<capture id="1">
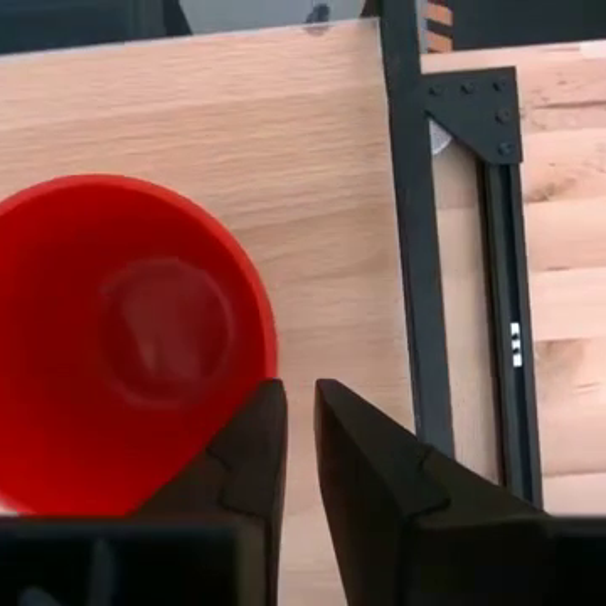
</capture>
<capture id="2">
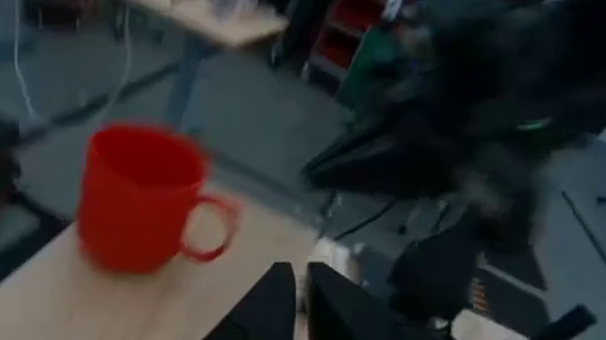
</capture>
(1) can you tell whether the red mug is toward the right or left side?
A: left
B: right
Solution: A
